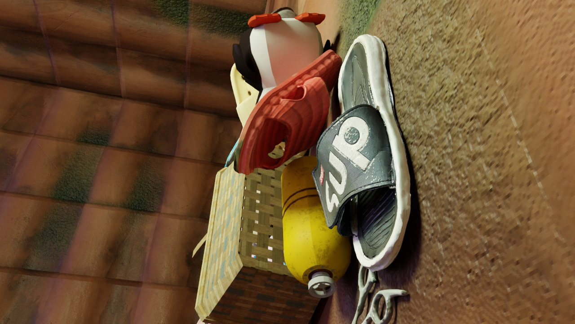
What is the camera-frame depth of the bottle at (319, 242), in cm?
44.9
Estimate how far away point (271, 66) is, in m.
0.582
